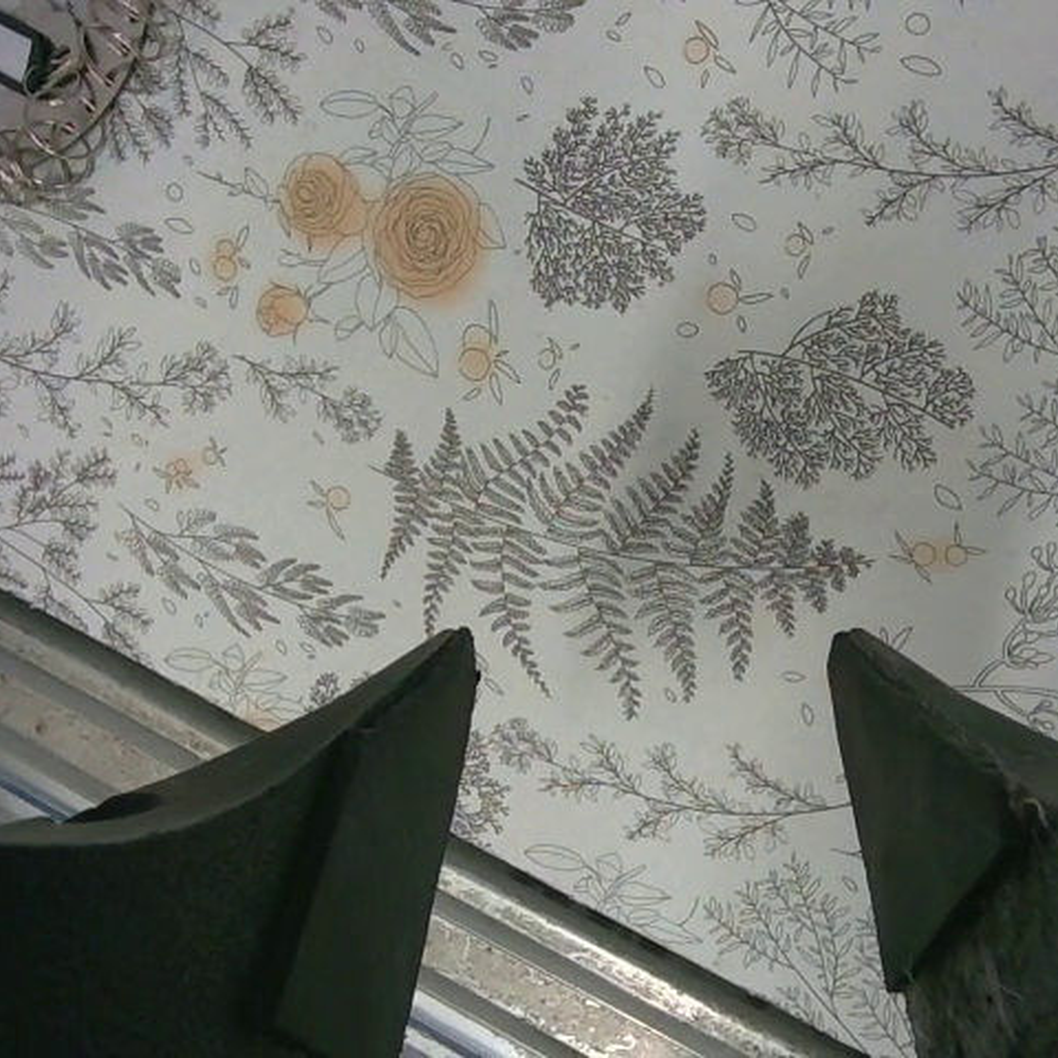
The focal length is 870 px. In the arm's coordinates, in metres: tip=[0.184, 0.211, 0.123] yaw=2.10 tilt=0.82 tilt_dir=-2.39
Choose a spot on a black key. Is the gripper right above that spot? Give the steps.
Black key: pixel (5, 45)
Where the gripper would land: (749, 569)
Gap right in the image ≈ -0.261 m
Gap up in the image ≈ 0.180 m
Image right, in the arm's axes = (cos(yaw), sin(yaw)) = (cos(2.10), sin(2.10)) = (-0.505, 0.863)
Image up, in the arm's axes = (-sin(yaw), cos(yaw)) = (-0.863, -0.505)
Move = gap right * image right + gap up * image up = -0.261 * (-0.505, 0.863) + 0.180 * (-0.863, -0.505) = (-0.024, -0.316) m
Target = tip + move = (0.184, 0.211) + (-0.024, -0.316) = (0.160, -0.105) m
Length of the move = sqrt((-0.024)^2 + (-0.316)^2) = 0.317 m
Lined up (within 0.02 m)? 0.317 >= 0.02, so no
